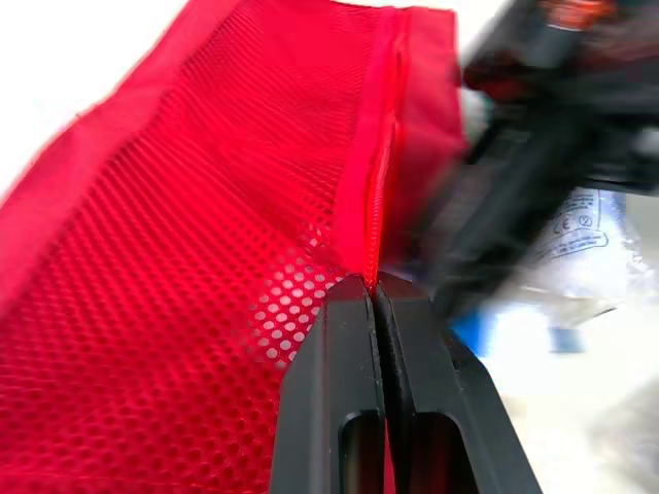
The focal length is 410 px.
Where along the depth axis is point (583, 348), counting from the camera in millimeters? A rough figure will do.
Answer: 147mm
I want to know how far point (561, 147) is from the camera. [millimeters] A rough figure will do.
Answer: 101mm
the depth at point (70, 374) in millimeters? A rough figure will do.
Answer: 107mm
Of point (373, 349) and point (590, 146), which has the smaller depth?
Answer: point (373, 349)
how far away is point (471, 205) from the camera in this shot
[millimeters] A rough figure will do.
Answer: 113mm
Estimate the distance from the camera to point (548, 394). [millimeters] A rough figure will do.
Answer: 142mm
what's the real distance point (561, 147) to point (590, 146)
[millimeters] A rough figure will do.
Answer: 7mm
